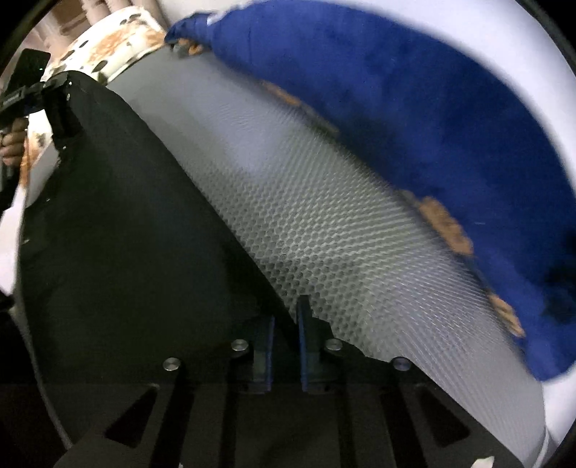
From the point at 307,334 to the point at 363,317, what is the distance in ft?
0.22

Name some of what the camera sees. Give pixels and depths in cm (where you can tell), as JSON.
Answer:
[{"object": "floral pillow", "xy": [107, 46]}, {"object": "black pants", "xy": [125, 223], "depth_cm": 13.2}, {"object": "grey honeycomb mat", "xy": [306, 223], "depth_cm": 15.9}]

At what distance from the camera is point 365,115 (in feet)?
0.44

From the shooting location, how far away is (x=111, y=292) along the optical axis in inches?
4.40

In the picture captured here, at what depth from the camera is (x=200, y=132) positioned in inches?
7.85

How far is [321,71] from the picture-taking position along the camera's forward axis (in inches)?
5.34

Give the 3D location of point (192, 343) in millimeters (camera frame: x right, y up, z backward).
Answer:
(-56, -64, -110)

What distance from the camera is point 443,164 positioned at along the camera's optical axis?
0.355ft

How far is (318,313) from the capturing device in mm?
137

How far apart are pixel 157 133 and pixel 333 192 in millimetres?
210

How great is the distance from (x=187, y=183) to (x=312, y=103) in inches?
4.79

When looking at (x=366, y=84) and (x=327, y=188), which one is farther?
(x=327, y=188)

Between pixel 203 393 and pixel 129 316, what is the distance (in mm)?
96

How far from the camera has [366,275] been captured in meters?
0.14

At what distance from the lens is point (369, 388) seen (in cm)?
5.2

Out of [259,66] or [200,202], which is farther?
[259,66]

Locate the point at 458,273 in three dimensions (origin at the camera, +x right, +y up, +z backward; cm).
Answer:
(13.8, -3.0, -13.9)

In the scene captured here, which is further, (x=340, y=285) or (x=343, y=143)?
(x=343, y=143)
